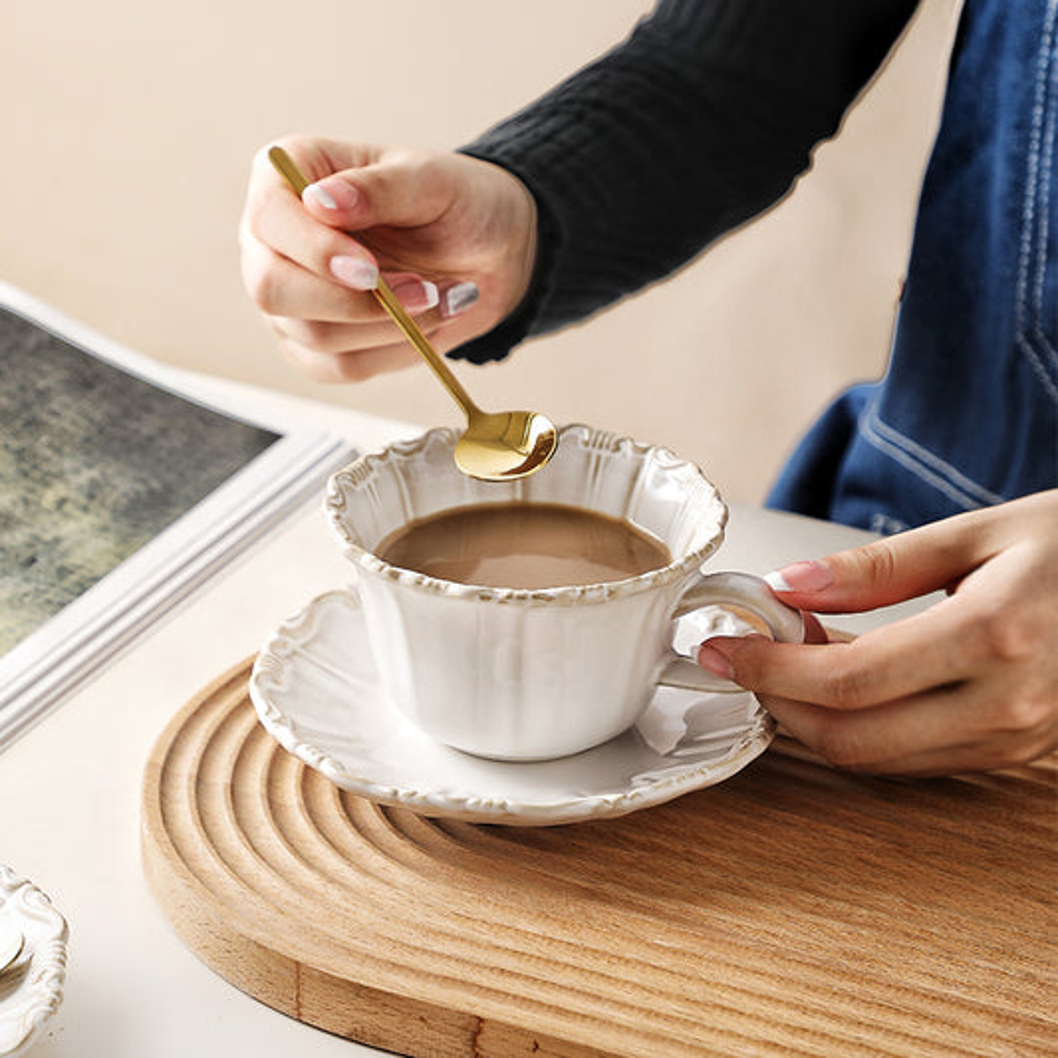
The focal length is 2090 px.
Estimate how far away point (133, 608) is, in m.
0.72
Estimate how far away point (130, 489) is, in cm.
79.8
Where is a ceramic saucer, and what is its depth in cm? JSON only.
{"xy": [461, 785], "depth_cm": 60.6}
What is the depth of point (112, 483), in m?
0.80
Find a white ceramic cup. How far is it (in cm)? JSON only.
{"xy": [540, 632], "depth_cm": 57.8}
